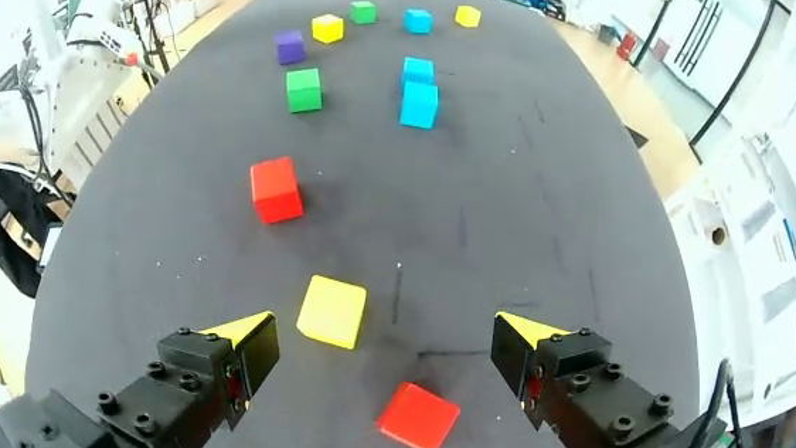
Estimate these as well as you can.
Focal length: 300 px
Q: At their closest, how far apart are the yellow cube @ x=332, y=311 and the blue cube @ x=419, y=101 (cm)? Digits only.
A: 16.3
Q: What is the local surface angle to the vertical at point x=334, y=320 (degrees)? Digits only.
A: 89
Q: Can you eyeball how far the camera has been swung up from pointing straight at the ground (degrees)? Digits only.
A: 31
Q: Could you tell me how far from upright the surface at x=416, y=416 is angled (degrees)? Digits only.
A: 88
